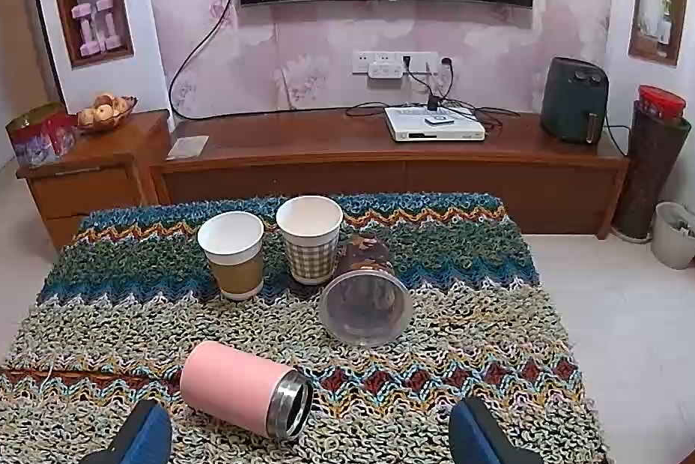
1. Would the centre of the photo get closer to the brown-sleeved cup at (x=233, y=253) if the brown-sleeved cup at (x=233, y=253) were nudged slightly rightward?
Yes
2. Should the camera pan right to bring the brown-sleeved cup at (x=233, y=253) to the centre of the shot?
No
